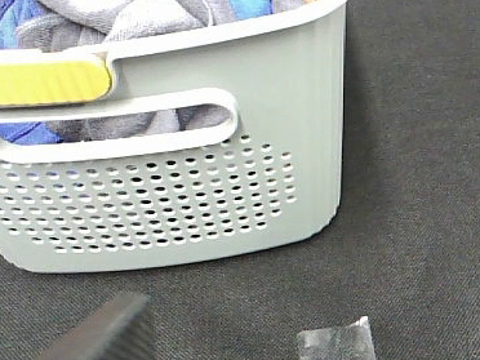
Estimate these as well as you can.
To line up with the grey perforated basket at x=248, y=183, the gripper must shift left.
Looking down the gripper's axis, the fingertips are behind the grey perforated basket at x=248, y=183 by 24 centimetres.
